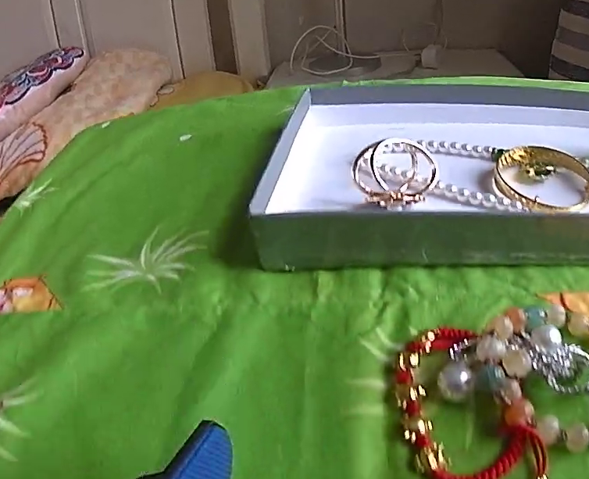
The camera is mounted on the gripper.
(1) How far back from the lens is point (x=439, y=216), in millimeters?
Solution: 196 millimeters.
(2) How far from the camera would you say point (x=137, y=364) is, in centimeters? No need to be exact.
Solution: Its depth is about 20 centimeters.
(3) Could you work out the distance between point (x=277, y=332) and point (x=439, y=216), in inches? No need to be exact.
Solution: Around 3 inches, point to point.
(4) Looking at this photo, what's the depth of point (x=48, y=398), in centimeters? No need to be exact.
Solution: 19 centimeters from the camera.
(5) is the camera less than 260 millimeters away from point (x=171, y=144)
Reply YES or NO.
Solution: NO.
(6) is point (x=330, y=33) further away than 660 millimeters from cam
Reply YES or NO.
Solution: YES.
